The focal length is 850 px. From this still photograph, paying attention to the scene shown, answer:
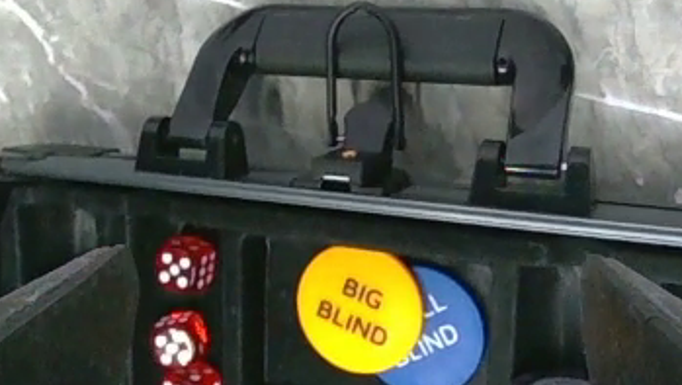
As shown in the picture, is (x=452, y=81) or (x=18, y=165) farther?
(x=18, y=165)

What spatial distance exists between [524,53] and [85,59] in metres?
0.191

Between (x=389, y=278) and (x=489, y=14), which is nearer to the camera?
(x=489, y=14)

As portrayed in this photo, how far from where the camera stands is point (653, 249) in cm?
23.7

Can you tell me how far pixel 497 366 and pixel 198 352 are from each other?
0.120 meters

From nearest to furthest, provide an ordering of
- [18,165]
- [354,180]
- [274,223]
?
[354,180]
[274,223]
[18,165]

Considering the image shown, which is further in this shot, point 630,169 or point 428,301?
point 428,301

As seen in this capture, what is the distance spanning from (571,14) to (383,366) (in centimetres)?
14.0

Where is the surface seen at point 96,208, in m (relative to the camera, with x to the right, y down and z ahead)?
(-0.089, 0.006, 0.314)

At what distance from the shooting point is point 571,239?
0.244 meters

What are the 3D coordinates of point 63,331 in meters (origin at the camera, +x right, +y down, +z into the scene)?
(-0.039, 0.020, 0.123)

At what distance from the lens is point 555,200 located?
24.5cm

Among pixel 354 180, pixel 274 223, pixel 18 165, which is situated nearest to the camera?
pixel 354 180

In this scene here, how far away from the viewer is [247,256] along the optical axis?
0.316m

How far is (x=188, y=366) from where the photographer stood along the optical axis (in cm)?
33.7

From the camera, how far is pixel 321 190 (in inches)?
10.50

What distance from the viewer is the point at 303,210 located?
279mm

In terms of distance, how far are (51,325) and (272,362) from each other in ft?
0.723

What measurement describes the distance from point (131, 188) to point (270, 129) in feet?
0.188

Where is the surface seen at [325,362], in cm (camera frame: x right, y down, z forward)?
(-0.5, 6.5, 32.4)

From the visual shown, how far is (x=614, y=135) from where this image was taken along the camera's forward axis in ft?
0.913

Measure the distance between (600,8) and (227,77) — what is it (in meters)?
0.131

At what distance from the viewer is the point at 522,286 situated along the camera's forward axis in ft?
0.910
